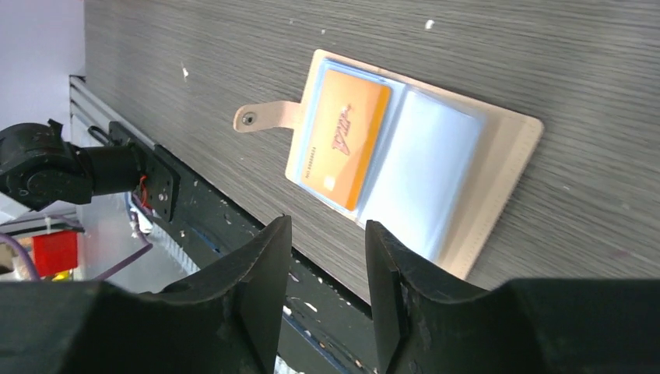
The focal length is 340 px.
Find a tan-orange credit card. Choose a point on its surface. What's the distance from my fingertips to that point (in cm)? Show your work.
Where the fingertips would meet: at (324, 226), depth ≈ 14.9 cm
Tan-orange credit card: at (353, 97), depth ≈ 21.9 cm
Ahead = object depth − fingertip depth = 21.9 − 14.9 = 7.0 cm
Right of the fingertips ≈ 1.7 cm
Down from the fingertips ≈ -7.6 cm
Straight-line distance = √(ahead² + right² + down²) = √(7.0² + 1.7² + (-7.6)²) = 10.5 cm
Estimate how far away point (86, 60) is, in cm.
55.4
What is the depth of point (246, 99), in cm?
30.5
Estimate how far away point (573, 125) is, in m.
0.157
